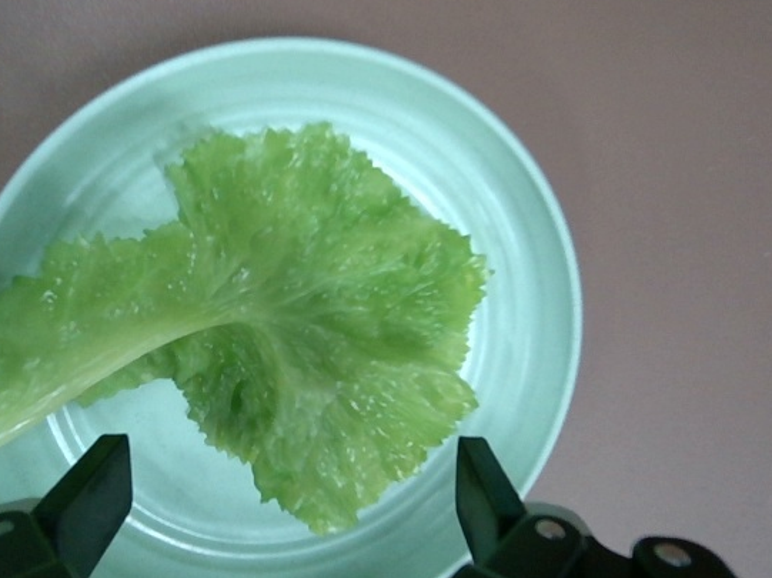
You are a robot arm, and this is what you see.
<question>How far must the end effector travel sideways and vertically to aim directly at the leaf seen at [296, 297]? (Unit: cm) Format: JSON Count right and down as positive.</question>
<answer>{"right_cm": 0, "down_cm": -5}</answer>
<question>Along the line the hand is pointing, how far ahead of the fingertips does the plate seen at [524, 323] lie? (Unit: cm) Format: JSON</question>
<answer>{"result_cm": 4}</answer>
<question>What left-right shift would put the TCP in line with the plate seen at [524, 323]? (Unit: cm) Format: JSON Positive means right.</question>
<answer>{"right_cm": 8}</answer>
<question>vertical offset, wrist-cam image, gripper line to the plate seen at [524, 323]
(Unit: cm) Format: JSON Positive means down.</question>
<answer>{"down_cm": -4}</answer>
